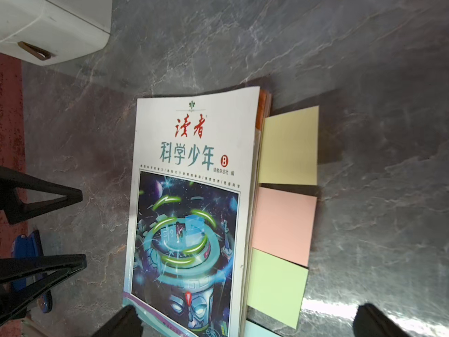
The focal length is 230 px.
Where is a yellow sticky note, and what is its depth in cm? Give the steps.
Pixel: (288, 152)
Edges: (262, 144), (317, 145)
Size in pixels = sqrt((317 - 262)^2 + (145 - 144)^2) = 55 px
Real size ≈ 4.9 cm
Distance = focal length * real size / size in pixels = 230 * 4.9 / 55 = 20.5 cm
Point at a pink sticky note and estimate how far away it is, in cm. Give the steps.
Pixel: (284, 217)
Edges: (253, 222), (312, 230)
Size in pixels = sqrt((312 - 253)^2 + (230 - 222)^2) = 60 px
Real size ≈ 5.2 cm
Distance = focal length * real size / size in pixels = 230 * 5.2 / 60 = 19.9 cm
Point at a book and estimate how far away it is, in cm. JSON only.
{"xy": [197, 135], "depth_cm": 25.1}
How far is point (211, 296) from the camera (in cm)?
24.0
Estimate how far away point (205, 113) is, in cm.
24.4
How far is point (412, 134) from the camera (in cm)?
15.5
